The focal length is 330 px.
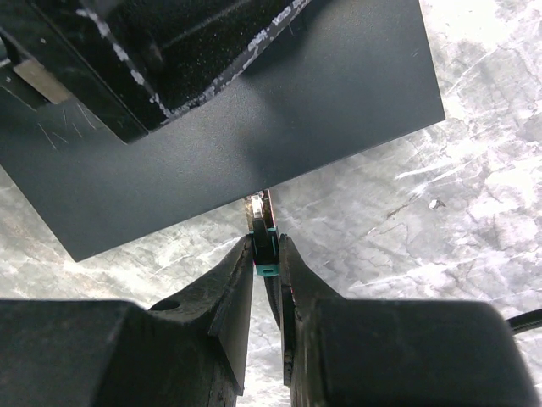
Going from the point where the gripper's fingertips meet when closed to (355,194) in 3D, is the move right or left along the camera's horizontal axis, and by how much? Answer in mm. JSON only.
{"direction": "right", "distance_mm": 41}

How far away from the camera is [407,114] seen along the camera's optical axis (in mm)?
117

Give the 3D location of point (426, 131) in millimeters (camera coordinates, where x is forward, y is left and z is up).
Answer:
(139, -63, 29)

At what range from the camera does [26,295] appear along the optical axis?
18.5cm

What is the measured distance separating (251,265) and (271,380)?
0.376ft

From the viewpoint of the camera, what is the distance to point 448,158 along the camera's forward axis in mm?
143

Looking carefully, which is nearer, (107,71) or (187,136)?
(107,71)

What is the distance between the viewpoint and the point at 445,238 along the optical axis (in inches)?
6.27

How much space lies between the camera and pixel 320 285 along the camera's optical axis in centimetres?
8.8

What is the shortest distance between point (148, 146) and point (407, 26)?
3.84 inches

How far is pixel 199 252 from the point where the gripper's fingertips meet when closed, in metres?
0.04

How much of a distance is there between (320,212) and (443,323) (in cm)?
12.4

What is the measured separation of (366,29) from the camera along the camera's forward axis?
10.5cm

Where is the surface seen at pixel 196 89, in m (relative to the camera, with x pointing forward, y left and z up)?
(0.061, 0.015, 0.021)

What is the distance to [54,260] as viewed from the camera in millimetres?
175

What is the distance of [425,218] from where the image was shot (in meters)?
0.15

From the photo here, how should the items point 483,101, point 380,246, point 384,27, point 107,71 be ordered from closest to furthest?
point 107,71, point 384,27, point 483,101, point 380,246

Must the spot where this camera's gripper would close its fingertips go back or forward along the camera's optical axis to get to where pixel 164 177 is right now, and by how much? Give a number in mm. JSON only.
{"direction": "back", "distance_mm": 21}

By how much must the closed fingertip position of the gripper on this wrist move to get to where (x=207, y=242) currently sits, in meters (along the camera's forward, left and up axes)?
(0.017, 0.030, -0.002)

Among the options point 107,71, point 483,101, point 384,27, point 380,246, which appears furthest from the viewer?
point 380,246

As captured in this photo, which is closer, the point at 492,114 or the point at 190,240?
the point at 492,114

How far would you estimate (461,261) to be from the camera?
164mm

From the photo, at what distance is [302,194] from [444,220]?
68 mm

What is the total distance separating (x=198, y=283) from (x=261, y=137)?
5.6 centimetres

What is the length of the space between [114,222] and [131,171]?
0.03 m

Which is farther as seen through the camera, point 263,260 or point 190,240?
point 190,240

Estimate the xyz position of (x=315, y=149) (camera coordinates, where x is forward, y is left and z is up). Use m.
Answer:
(0.121, -0.014, 0.019)
